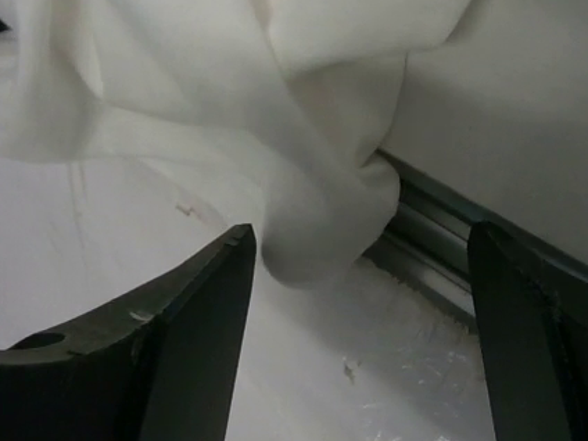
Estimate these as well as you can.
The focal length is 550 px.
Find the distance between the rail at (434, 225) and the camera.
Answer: 144 mm.
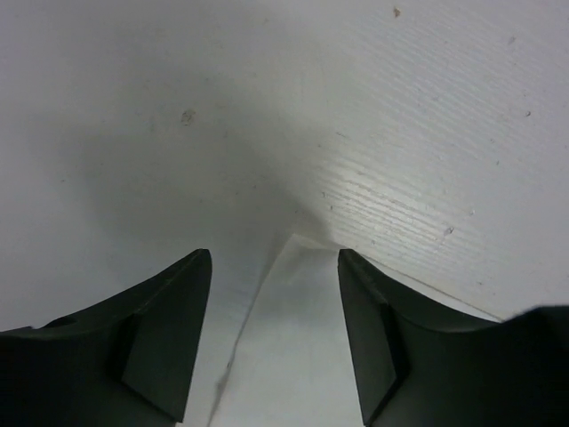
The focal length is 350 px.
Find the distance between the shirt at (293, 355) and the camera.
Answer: 182 mm.
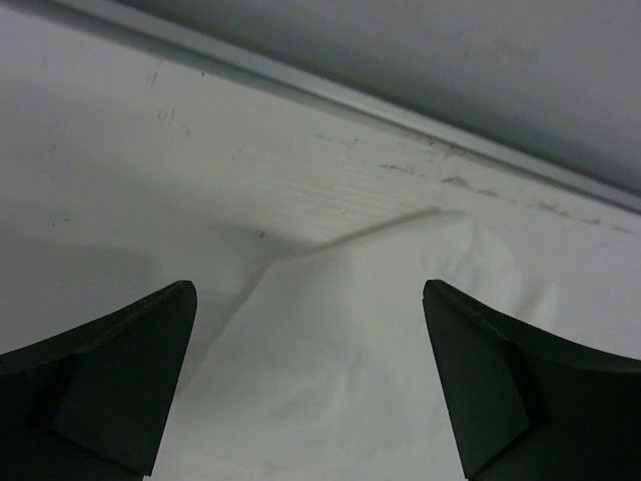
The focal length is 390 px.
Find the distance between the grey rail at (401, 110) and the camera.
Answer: 242 mm.
